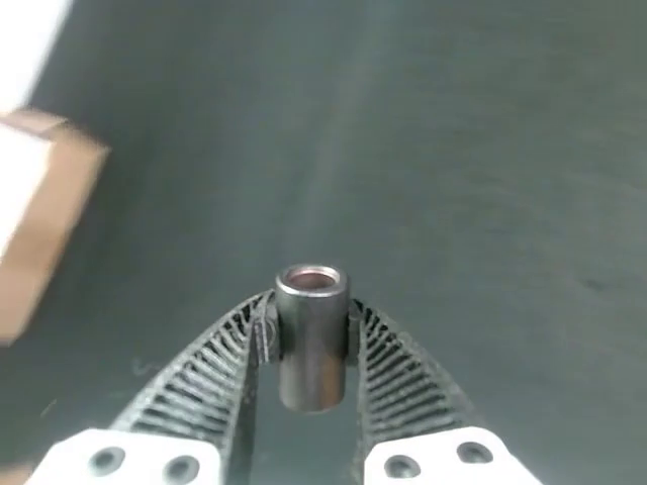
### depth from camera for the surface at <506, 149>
The camera is 12.4 in from the surface at <506, 149>.

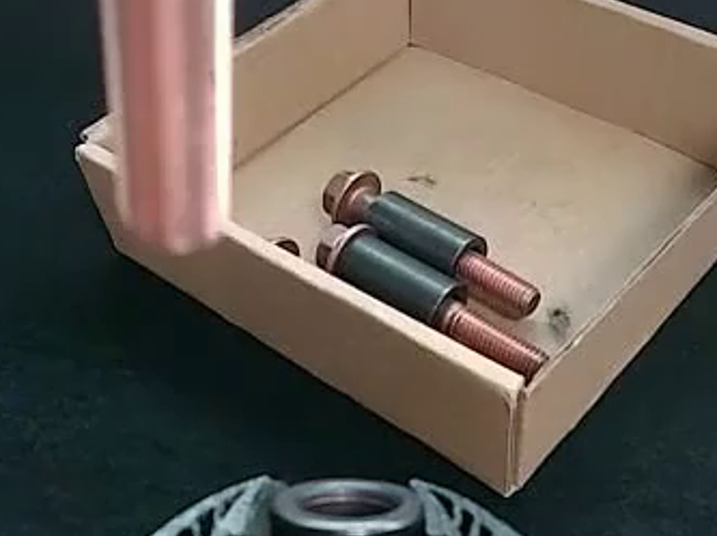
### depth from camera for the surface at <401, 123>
The camera is 14.3 in from the surface at <401, 123>.

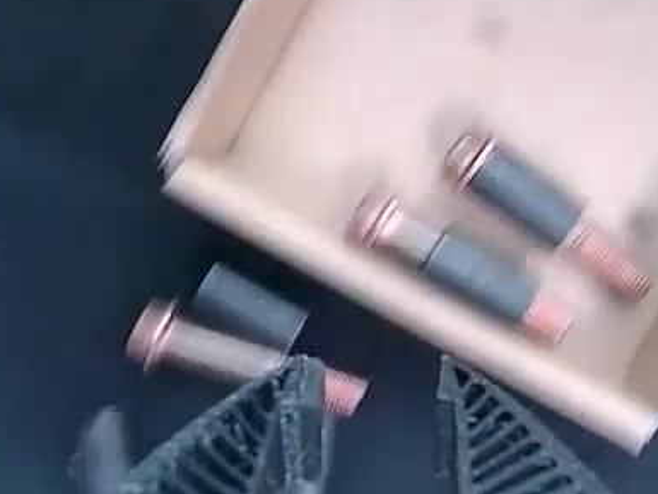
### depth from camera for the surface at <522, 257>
The camera is 10.1 in from the surface at <522, 257>.

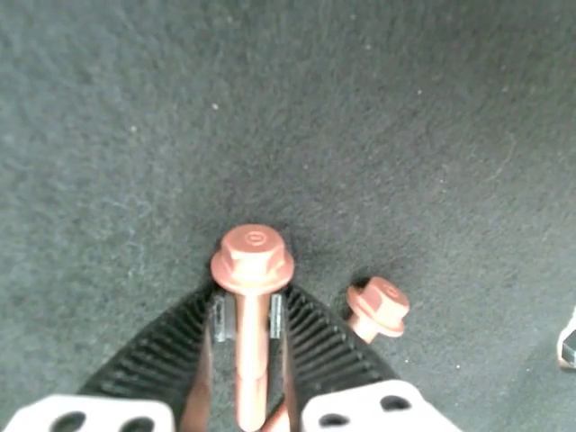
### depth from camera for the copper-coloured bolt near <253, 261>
The camera is 3.9 in from the copper-coloured bolt near <253, 261>.

